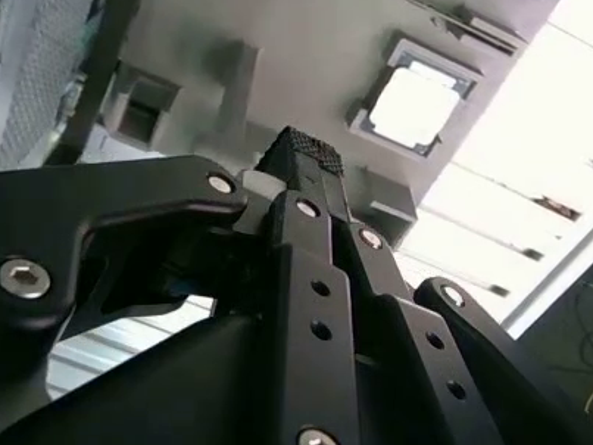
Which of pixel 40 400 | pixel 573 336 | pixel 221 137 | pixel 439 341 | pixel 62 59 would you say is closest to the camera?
pixel 40 400

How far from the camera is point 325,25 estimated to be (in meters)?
0.34

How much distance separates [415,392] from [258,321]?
0.03 meters

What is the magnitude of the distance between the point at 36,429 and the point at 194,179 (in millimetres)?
60

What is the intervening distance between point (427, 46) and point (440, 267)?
175mm

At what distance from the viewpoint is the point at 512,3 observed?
0.33 meters

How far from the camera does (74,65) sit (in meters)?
0.31

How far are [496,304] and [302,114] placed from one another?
224 mm

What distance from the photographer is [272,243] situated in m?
0.11

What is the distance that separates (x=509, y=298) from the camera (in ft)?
1.52

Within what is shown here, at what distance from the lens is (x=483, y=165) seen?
39.8 centimetres

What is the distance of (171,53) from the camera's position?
1.130 feet

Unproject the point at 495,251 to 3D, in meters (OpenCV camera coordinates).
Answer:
(0.146, 0.021, 0.439)

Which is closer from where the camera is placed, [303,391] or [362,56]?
[303,391]

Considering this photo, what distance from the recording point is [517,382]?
10.8cm

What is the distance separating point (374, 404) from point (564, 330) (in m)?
1.68

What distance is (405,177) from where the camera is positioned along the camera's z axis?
1.295 ft

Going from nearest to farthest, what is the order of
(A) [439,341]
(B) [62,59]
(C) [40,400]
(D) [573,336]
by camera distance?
(C) [40,400], (A) [439,341], (B) [62,59], (D) [573,336]

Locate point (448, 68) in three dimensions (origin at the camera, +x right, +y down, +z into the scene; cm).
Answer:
(8.9, -9.0, 34.2)

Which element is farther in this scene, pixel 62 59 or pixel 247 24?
pixel 247 24

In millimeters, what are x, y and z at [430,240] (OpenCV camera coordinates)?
(97, 13, 433)

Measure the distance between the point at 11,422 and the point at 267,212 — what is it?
0.07 meters

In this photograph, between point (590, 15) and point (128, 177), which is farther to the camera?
point (590, 15)
